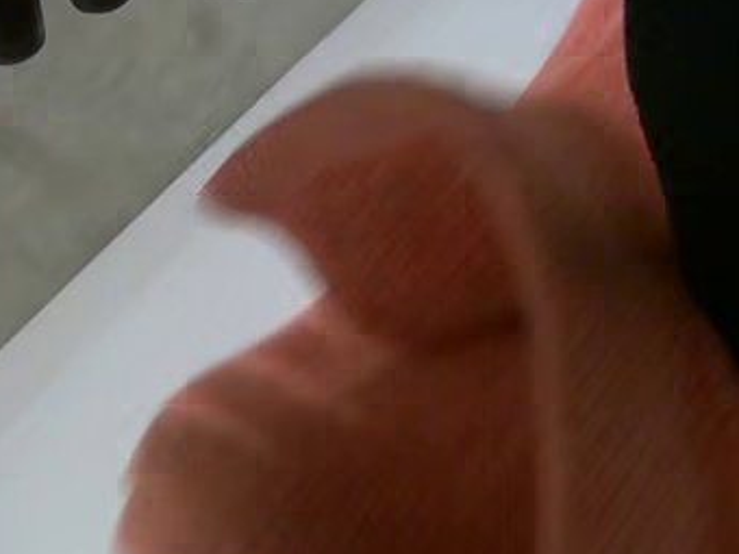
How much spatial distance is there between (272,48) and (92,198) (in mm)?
194

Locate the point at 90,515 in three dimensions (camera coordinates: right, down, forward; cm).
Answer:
(-9.3, 8.0, 27.4)

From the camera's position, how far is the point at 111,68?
24.02 inches

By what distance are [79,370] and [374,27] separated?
1.093 feet

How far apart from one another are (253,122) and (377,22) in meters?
0.113

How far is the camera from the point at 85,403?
0.363 m

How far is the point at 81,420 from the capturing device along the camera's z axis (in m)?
0.349

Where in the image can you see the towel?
[496, 539]

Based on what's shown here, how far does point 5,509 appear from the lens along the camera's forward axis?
0.325 m

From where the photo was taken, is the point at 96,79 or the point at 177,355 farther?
the point at 96,79

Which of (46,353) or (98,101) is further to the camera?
(98,101)

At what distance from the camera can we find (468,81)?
0.389 m

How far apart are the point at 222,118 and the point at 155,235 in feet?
0.523

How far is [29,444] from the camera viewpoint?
0.368 meters

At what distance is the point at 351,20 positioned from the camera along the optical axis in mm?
701

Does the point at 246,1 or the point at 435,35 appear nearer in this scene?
the point at 435,35

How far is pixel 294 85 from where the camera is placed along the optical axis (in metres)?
0.633

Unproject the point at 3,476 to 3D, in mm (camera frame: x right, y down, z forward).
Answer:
(-161, 88, 355)
